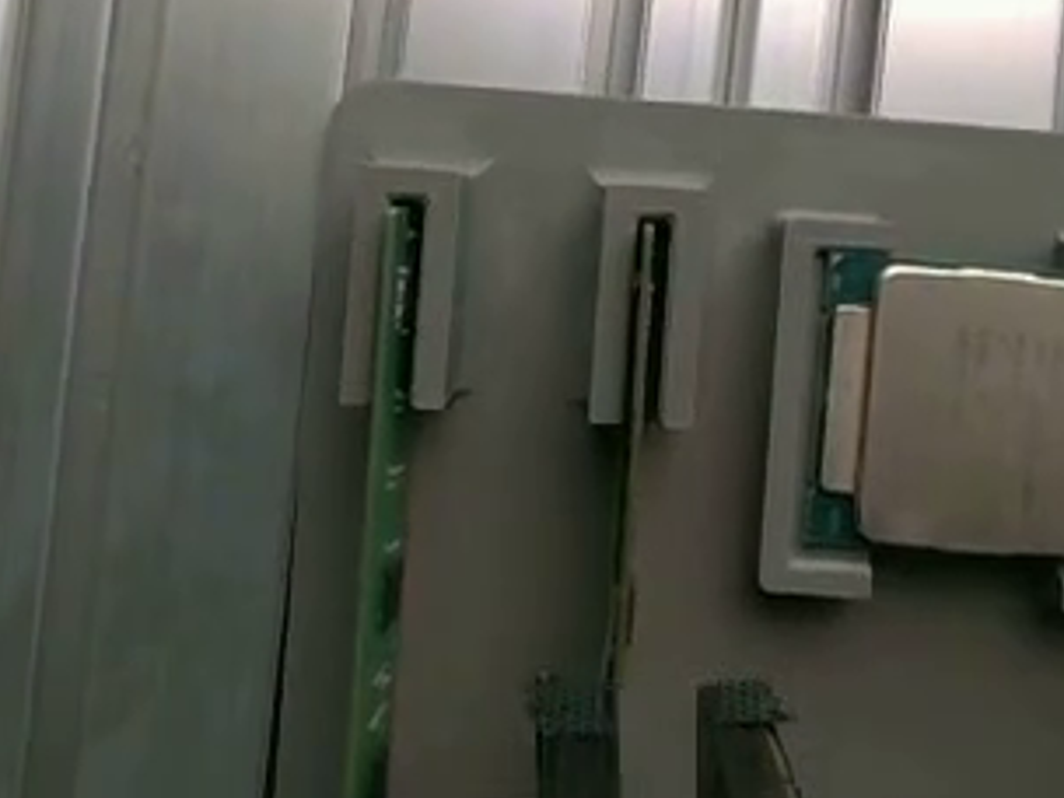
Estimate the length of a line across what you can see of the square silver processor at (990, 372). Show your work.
Real size: about 4.3 cm
Opposite edges: (976, 550), (998, 271)
Size in pixels = sqrt((998 - 976)^2 + (550 - 271)^2) = 280 px
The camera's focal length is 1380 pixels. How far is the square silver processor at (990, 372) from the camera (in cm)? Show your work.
Depth = focal length * real size / size in pixels = 1380 * 4.3 / 280 = 21.2 cm
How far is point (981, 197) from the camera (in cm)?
22.5
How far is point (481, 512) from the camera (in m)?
0.221
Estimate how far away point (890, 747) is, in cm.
22.2
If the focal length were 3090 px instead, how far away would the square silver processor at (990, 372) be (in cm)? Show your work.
Depth = focal length * real size / size in pixels = 3090 * 4.3 / 280 = 47.5 cm
